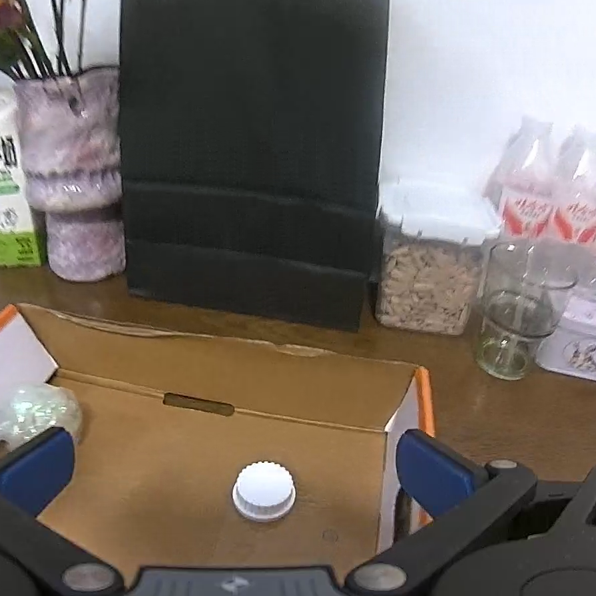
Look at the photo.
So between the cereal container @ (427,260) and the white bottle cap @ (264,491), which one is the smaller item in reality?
The white bottle cap.
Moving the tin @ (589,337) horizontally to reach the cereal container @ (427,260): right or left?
Left.
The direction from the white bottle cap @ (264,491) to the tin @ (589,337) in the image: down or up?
Up.
